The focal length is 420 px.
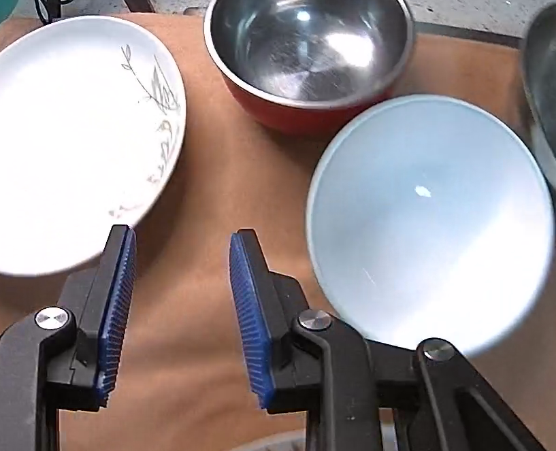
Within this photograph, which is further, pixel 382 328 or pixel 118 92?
pixel 118 92

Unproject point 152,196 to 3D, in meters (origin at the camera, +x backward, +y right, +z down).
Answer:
(-0.195, -0.060, -0.013)

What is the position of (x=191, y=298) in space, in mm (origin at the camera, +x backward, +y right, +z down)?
(-208, -42, 38)

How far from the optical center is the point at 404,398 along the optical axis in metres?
0.081

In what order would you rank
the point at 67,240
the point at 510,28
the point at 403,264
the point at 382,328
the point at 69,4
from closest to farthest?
the point at 382,328 → the point at 403,264 → the point at 67,240 → the point at 510,28 → the point at 69,4

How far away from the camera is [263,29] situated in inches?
8.71

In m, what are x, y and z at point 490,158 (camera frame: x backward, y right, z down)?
(-0.171, 0.097, -0.024)

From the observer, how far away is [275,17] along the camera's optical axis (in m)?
0.221

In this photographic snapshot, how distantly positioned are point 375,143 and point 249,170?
0.076 metres

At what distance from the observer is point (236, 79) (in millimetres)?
179

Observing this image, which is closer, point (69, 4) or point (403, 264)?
point (403, 264)

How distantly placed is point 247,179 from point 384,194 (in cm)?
7.6

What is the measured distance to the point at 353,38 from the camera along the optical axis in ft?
0.722

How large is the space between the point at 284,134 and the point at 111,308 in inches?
6.56

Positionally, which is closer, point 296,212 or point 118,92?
point 296,212

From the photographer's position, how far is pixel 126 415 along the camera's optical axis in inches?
7.64

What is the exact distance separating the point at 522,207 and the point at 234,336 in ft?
0.476

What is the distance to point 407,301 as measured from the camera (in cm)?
17.3

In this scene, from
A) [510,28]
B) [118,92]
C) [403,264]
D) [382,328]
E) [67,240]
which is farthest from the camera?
[510,28]

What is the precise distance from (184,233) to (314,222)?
85 millimetres

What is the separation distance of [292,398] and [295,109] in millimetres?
132

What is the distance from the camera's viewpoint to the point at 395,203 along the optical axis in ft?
0.620

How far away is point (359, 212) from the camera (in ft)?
0.603
